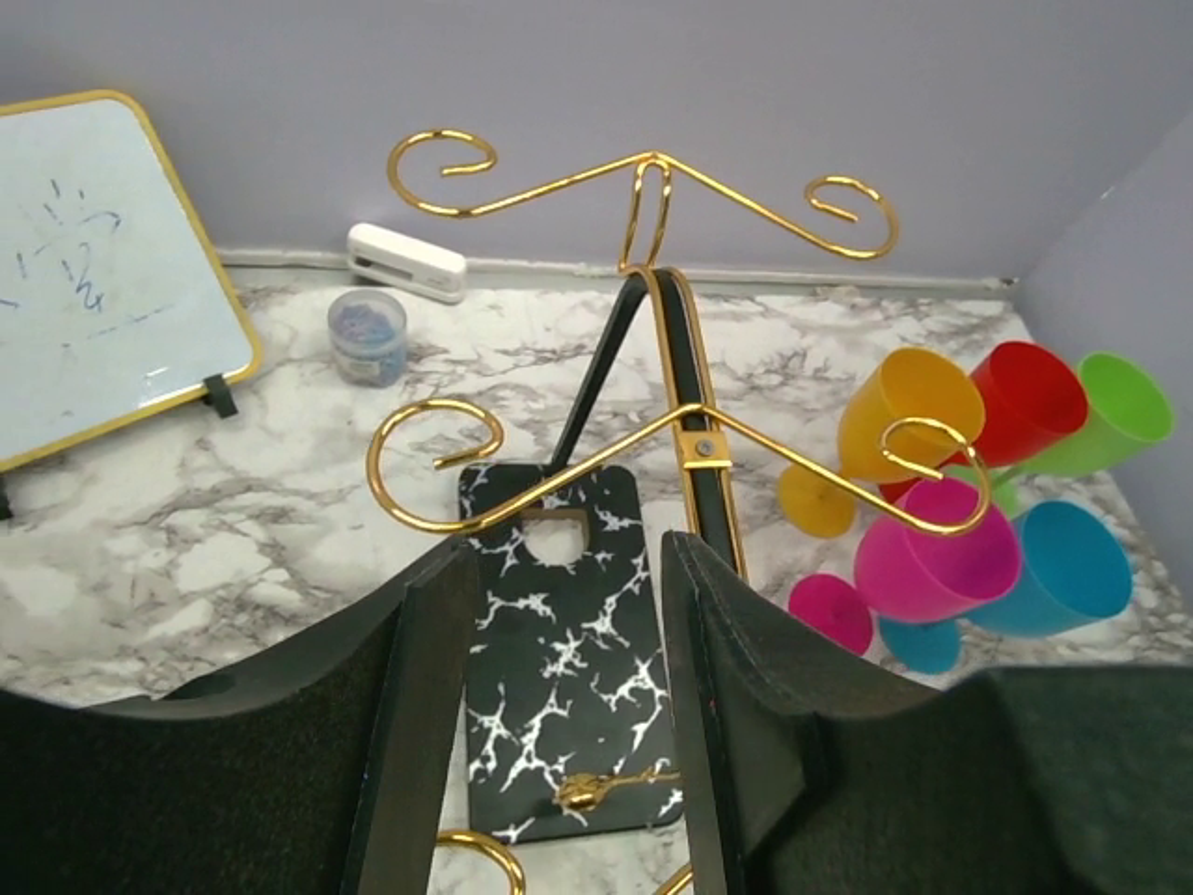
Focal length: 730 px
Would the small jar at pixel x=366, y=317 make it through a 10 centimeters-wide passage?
yep
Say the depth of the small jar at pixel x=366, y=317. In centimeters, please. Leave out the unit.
56.9
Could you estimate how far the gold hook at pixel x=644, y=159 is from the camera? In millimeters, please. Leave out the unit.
357
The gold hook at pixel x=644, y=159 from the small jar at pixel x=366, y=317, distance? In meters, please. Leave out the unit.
0.297
